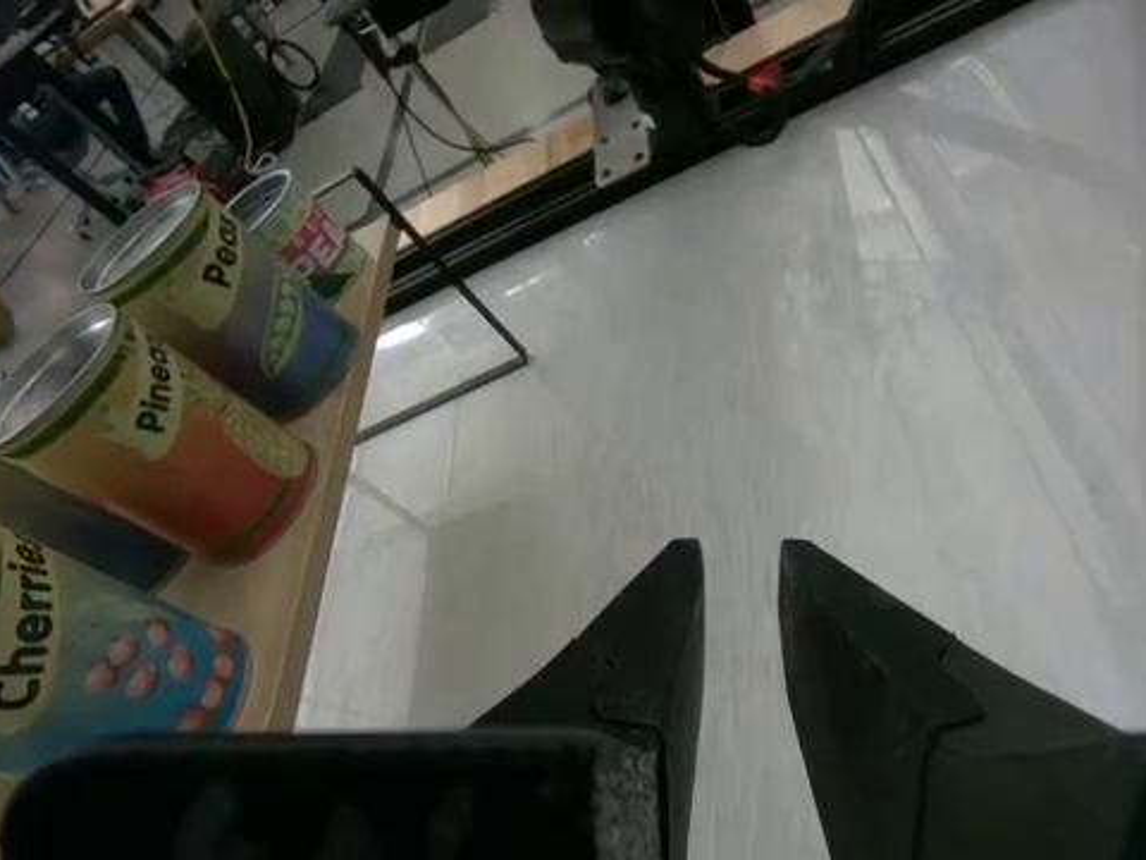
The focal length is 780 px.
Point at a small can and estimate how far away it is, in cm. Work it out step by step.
Pixel: (108, 416)
Endpoints: (116, 513), (188, 365)
Size in pixels = sqrt((188 - 116)^2 + (513 - 365)^2) = 165 px
Physical size ≈ 6.2 cm
Distance = focal length * physical size / size in pixels = 780 * 6.2 / 165 = 29.3 cm
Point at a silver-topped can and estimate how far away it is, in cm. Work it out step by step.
Pixel: (273, 206)
Endpoints: (251, 182), (355, 282)
Size in pixels = sqrt((355 - 251)^2 + (282 - 182)^2) = 144 px
Physical size ≈ 7.3 cm
Distance = focal length * physical size / size in pixels = 780 * 7.3 / 144 = 39.5 cm
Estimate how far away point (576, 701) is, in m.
0.06
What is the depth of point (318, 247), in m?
0.40
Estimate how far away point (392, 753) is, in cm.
3.5
